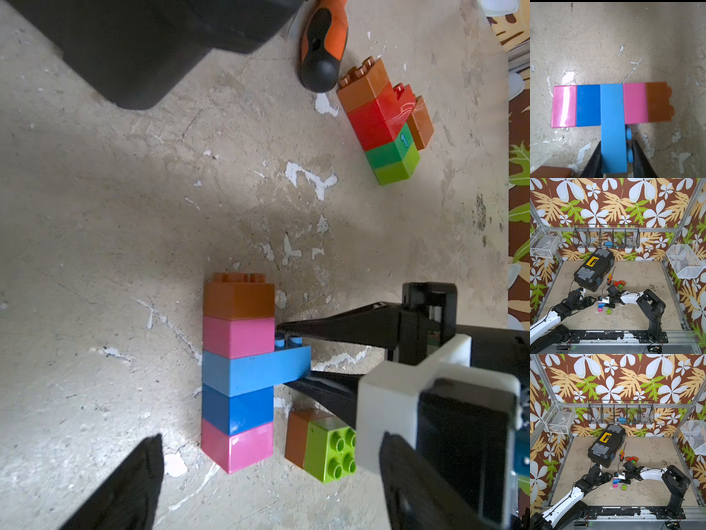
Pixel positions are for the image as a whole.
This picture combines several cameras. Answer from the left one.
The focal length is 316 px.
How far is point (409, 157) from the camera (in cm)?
29.9
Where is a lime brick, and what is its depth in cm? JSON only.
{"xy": [329, 451], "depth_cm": 21.2}
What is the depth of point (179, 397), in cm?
18.4
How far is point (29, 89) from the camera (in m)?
0.140
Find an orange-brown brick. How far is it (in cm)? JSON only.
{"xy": [297, 434], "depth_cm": 23.2}
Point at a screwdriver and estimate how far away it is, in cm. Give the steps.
Position in the image: (321, 44)
Opposite edges: (300, 40), (345, 49)
Size in pixels = √((345 − 300)² + (49 − 40)²) = 46 px
Real size ≈ 3.5 cm
Distance from the camera = focal length × real size ÷ size in pixels = 316 × 3.5 ÷ 46 = 24.0 cm
